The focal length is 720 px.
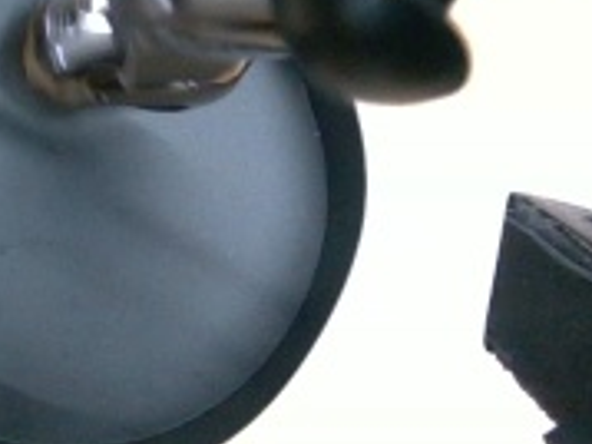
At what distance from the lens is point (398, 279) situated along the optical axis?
229 mm

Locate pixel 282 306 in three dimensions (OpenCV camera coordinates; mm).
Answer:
(-5, 25, 218)

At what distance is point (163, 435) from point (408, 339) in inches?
3.08

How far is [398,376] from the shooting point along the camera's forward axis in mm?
227

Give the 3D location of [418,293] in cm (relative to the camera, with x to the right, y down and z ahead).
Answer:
(3.5, 2.1, 23.0)

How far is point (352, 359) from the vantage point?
0.734 ft

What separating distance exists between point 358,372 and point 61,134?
0.371 ft

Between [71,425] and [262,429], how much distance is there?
5.6cm

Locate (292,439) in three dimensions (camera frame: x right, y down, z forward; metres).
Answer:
(-0.002, 0.063, 0.218)

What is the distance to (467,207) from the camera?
23.5 cm

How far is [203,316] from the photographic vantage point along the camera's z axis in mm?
211

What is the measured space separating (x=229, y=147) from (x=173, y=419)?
0.266ft

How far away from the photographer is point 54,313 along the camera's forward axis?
0.657 ft

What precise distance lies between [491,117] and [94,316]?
13.6cm

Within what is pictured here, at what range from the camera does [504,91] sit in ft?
0.788

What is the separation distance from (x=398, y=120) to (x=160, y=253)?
3.30 inches

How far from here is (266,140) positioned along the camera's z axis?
21.8 centimetres

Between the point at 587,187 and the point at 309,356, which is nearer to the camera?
the point at 309,356

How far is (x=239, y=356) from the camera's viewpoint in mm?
214
